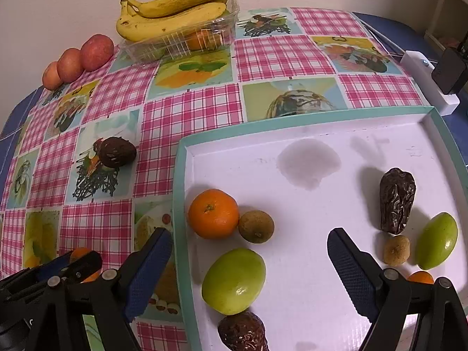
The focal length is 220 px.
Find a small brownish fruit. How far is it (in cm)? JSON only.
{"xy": [256, 225], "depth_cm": 14.9}
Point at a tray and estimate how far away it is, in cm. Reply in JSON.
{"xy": [316, 331], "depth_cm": 12.7}
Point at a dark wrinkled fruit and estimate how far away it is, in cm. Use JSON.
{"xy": [242, 331], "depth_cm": 11.1}
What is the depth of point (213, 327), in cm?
13.6
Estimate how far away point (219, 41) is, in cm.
26.7
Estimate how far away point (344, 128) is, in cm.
19.6
